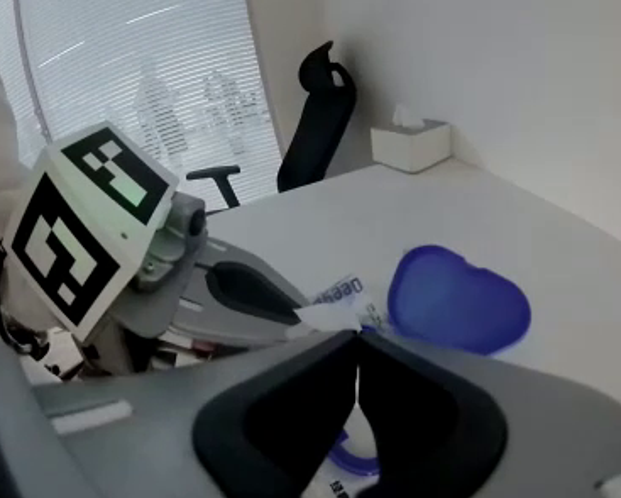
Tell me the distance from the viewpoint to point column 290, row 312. Roughly 19 centimeters
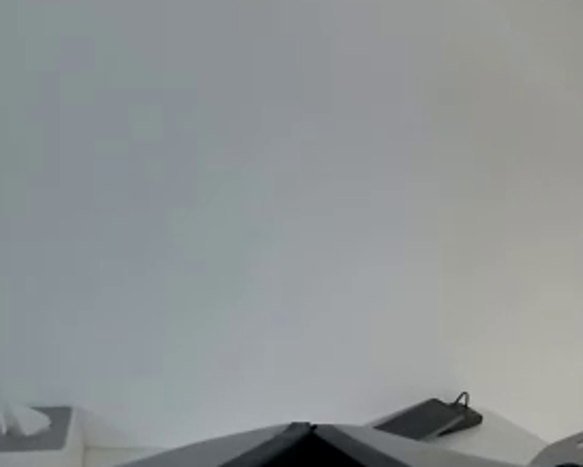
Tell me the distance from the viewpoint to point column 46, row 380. Roughly 36 centimeters
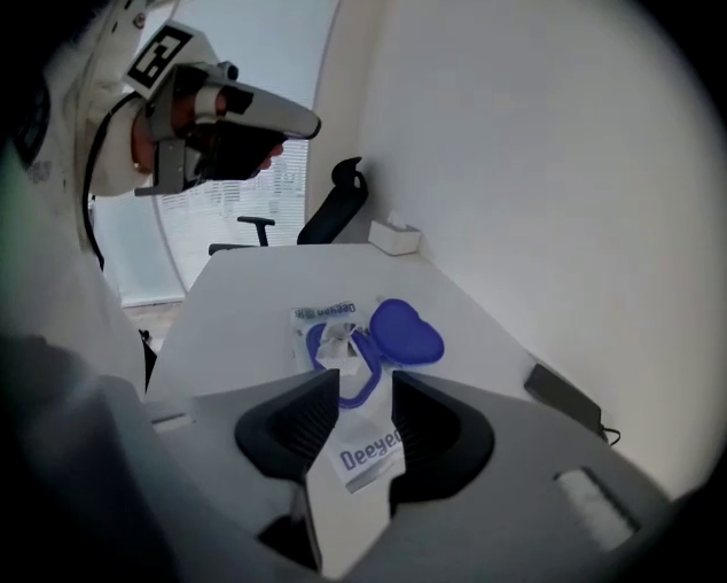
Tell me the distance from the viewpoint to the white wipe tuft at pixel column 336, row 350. Roughly 18 centimeters
